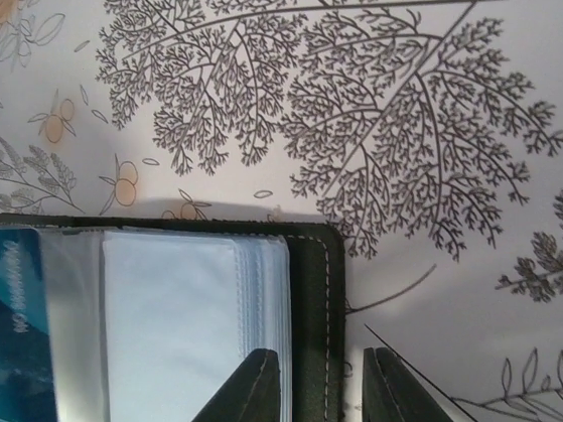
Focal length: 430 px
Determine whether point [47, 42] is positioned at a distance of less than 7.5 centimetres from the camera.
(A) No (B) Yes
A
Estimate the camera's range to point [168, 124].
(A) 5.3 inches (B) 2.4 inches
A
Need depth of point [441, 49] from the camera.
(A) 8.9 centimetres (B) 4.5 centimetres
A
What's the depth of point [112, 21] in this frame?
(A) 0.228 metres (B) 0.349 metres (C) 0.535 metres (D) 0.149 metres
D
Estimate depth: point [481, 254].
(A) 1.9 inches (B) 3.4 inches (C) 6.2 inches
B
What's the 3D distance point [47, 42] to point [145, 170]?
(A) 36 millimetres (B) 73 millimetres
B
